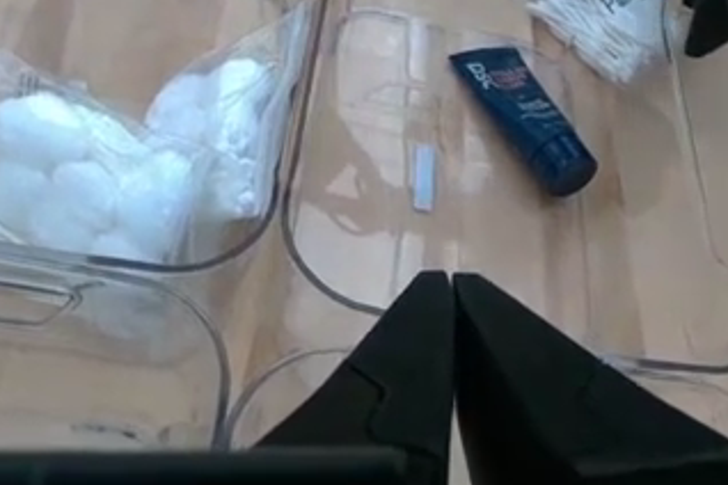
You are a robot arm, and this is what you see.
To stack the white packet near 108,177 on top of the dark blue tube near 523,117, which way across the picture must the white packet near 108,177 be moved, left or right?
Right.
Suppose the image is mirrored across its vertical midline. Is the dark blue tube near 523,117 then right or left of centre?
Left.
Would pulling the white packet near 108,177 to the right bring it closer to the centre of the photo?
Yes.
